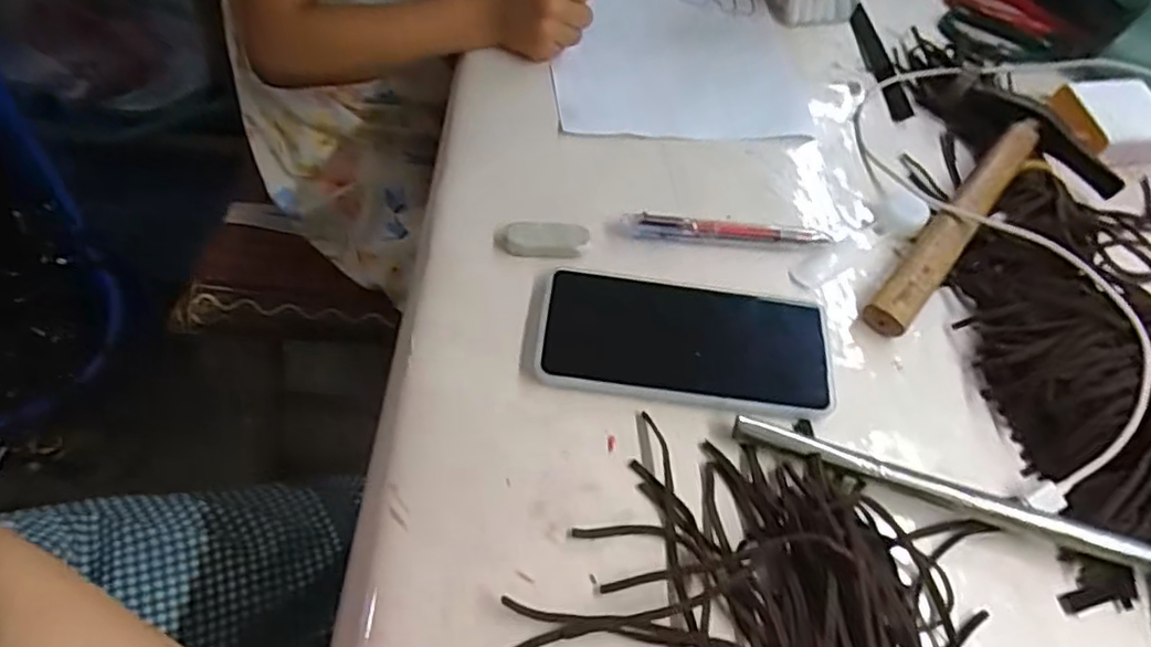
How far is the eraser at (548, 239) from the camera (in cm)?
43.9
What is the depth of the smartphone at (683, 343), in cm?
40.0
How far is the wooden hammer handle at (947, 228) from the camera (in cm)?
46.9
